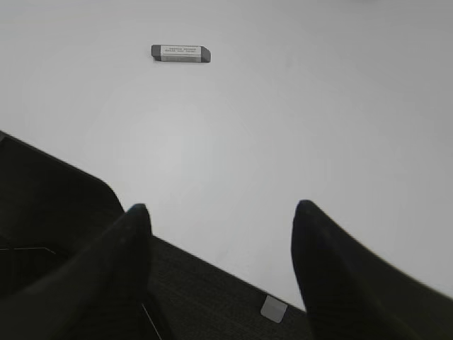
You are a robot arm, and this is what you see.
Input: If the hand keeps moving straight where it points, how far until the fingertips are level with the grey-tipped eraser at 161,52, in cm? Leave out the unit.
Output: 29.1
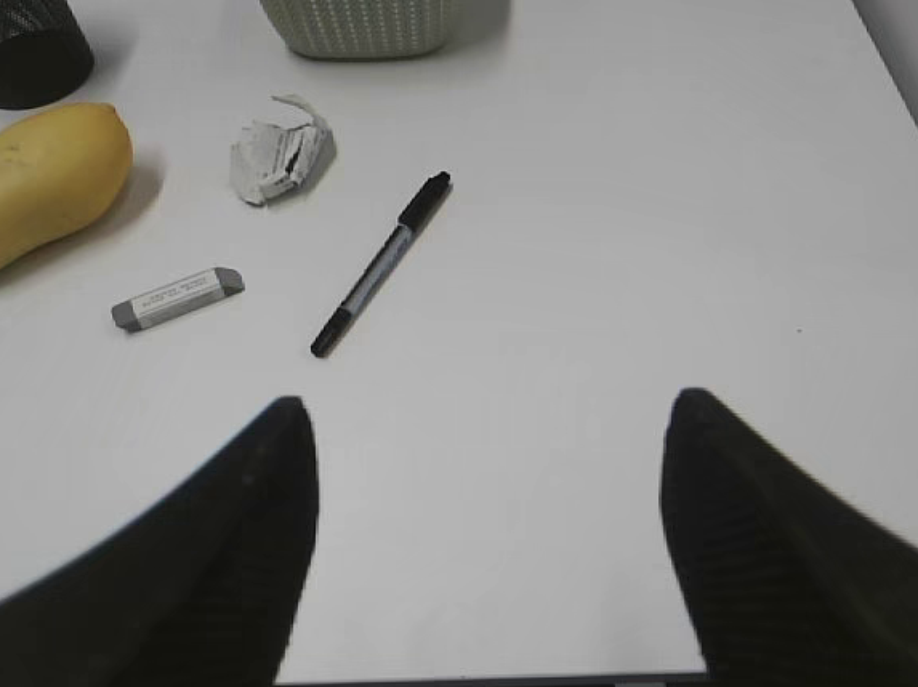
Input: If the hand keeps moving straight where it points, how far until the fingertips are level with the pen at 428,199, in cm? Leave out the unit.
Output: 33.2
